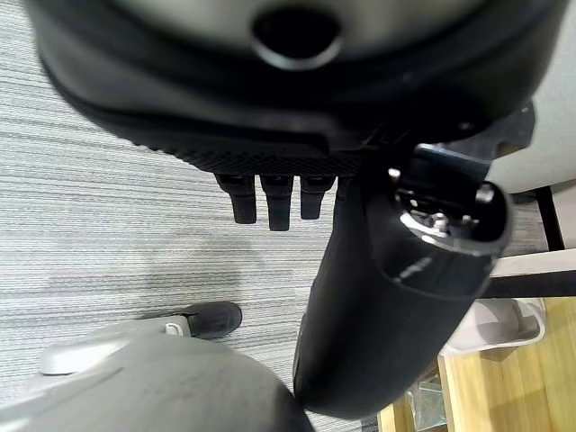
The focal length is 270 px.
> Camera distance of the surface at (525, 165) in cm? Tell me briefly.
The surface at (525, 165) sits about 64 centimetres away.
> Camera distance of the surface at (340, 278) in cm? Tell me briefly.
The surface at (340, 278) sits about 6 centimetres away.
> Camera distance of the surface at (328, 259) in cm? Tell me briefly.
The surface at (328, 259) sits about 7 centimetres away.
